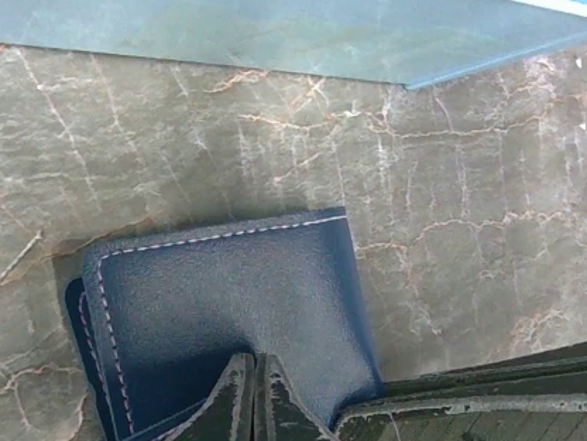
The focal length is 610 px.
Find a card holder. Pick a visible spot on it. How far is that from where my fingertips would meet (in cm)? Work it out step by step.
Where the fingertips would meet: at (254, 372), depth ~ 14.9 cm
Card holder: at (219, 294), depth ~ 14.9 cm
Forward = object depth - fingertip depth = 14.9 - 14.9 = 0.0 cm
Right of the fingertips ~ -0.8 cm
Down from the fingertips ~ -1.9 cm
Distance = sqrt(forward**2 + right**2 + down**2) = sqrt(0.0**2 + (-0.8)**2 + (-1.9)**2) = 2.1 cm
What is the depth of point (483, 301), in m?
0.212
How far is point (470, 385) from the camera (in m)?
0.156
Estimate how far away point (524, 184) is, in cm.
21.9
